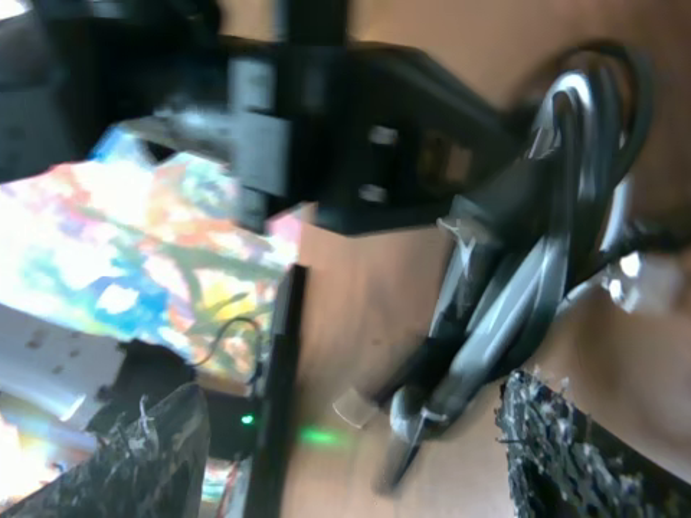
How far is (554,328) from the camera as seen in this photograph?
18.9cm

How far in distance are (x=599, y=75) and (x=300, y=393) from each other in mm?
380

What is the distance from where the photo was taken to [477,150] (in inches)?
6.14

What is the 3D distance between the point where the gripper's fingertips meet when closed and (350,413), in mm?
251

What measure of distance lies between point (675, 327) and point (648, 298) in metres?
0.014

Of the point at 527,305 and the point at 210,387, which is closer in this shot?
the point at 527,305

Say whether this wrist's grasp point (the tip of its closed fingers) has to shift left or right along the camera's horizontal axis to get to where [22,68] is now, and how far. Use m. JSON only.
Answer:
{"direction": "left", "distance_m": 0.129}

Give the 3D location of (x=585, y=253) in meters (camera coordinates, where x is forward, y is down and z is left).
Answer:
(0.150, -0.002, -0.077)

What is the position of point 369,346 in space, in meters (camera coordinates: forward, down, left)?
(0.345, 0.064, -0.017)

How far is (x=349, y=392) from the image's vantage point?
351mm

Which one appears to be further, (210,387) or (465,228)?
(210,387)

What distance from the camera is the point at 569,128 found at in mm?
147

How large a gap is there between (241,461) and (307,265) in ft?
0.806

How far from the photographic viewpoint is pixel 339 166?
0.167 metres

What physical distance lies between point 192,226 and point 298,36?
39.06 inches

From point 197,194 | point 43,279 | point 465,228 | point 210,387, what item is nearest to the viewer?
point 465,228

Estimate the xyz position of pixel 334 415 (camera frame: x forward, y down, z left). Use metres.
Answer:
(0.358, 0.120, 0.008)

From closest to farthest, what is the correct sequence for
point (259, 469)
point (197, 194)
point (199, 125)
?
point (199, 125) < point (259, 469) < point (197, 194)

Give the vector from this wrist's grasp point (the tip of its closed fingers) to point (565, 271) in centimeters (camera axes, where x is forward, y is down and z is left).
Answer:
(5.3, -3.1, -7.0)

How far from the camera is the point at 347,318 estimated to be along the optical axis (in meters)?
0.405

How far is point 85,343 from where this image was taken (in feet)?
1.302

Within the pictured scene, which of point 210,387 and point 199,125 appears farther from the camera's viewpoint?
point 210,387

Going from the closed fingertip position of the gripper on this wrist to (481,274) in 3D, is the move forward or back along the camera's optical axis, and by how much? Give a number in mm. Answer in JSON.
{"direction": "forward", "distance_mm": 81}

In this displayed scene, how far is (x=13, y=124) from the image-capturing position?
193 mm

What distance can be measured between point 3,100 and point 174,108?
67 millimetres

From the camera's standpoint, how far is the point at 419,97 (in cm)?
15.3
